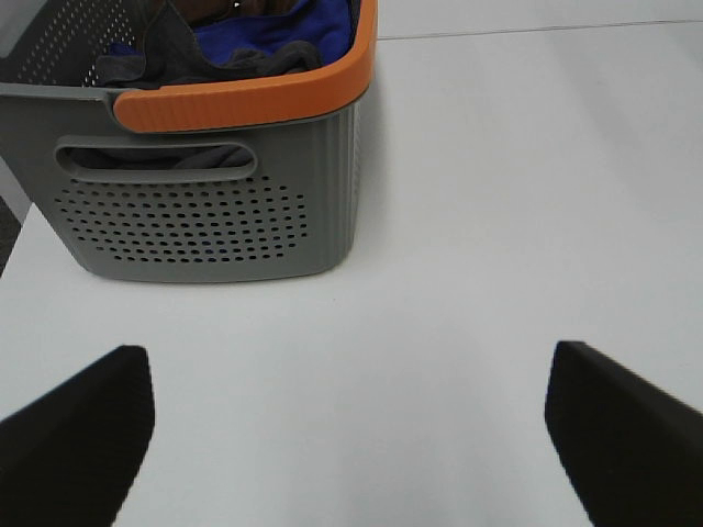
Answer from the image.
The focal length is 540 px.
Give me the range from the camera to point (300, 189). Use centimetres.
36.2 centimetres
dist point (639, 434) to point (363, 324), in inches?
13.1 inches
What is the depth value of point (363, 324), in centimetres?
41.7 centimetres
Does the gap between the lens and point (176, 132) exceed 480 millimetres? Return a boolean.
False
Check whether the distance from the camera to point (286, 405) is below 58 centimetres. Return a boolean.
True
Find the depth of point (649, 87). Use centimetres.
61.7 centimetres
